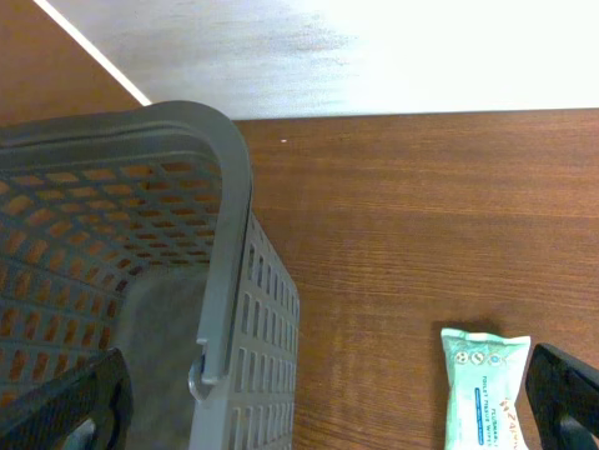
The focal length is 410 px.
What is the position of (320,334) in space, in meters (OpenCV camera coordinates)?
(0.025, 0.128, 0.473)

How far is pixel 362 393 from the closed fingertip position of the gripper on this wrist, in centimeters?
37.5

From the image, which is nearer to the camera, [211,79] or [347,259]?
[347,259]

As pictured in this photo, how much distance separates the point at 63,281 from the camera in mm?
442

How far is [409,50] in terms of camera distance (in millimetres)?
461

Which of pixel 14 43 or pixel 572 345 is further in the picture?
pixel 14 43

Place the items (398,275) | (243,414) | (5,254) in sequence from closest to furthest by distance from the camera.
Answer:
1. (243,414)
2. (5,254)
3. (398,275)

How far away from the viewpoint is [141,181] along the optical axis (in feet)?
1.089

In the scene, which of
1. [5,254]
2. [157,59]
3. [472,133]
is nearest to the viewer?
[5,254]

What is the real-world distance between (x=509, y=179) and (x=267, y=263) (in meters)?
0.332

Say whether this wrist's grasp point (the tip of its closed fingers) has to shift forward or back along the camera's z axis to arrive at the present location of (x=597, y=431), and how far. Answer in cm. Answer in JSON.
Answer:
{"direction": "back", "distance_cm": 2.7}

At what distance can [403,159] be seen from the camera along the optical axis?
0.532 m

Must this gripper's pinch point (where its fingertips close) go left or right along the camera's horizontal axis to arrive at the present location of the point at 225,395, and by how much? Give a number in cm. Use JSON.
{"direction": "left", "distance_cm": 4.2}

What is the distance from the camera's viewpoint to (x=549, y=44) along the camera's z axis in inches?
16.26

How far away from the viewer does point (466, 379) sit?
0.381 m

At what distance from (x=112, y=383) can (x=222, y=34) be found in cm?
48.4

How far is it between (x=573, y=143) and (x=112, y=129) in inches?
19.71

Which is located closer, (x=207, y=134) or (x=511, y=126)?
(x=207, y=134)

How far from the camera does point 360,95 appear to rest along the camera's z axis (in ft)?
1.797

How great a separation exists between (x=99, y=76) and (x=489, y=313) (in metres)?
0.600

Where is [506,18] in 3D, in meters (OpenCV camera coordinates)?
(0.212, -0.212, 0.397)

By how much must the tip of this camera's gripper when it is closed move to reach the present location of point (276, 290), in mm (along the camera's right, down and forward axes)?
(-26, 24, 265)

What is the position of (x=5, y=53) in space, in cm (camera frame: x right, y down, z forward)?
(-33.1, -19.4, 48.3)

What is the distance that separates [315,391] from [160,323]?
0.218m

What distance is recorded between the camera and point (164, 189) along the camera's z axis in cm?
34.3

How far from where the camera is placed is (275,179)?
58.0 cm

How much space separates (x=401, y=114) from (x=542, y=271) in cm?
27.8
